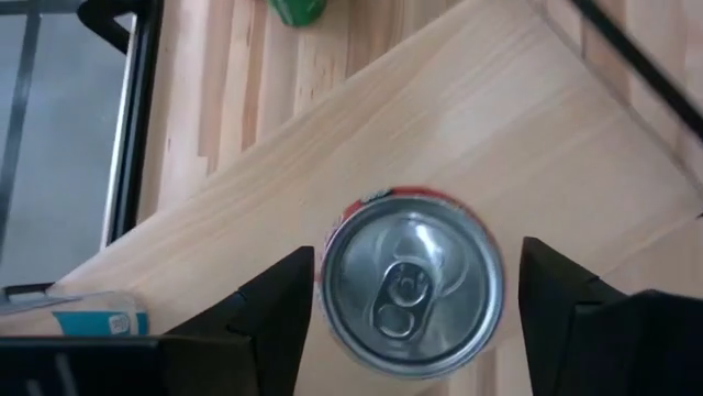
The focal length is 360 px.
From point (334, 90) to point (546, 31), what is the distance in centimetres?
14.6

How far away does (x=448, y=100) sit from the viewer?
23.8 cm

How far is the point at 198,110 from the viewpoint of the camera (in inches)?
16.87

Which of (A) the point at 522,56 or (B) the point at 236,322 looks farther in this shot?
(A) the point at 522,56

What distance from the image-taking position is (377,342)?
99 millimetres

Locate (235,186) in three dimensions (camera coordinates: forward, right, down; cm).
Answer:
(25.2, -8.4, -1.0)

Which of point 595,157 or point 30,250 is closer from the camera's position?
point 595,157

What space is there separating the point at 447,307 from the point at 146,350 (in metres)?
0.08

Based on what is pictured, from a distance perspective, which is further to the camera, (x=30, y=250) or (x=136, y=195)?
(x=30, y=250)

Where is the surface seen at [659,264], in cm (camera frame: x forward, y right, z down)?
(33.6, 29.2, 6.1)

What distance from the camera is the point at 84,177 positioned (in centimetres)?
142.4

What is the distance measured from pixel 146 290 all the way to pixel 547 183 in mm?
280

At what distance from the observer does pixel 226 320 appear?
2.63 inches

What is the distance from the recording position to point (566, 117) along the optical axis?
22.4 centimetres

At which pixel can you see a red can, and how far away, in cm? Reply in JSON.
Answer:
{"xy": [409, 282], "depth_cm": 10.0}

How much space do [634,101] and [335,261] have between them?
40.5 cm

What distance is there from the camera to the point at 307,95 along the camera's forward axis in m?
0.41

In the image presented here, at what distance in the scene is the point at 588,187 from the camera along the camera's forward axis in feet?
0.71
